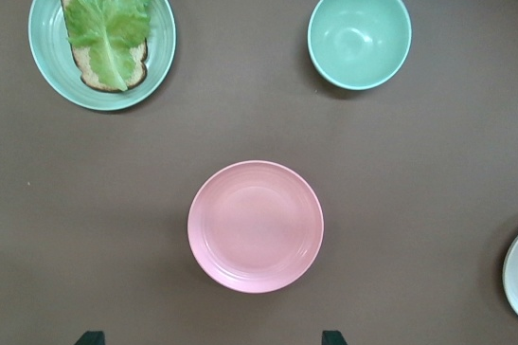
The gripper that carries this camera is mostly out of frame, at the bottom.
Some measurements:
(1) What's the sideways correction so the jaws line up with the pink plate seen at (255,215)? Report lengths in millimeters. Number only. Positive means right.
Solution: +36
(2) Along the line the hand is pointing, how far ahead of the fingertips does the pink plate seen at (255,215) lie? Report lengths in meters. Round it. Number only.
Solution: 0.39
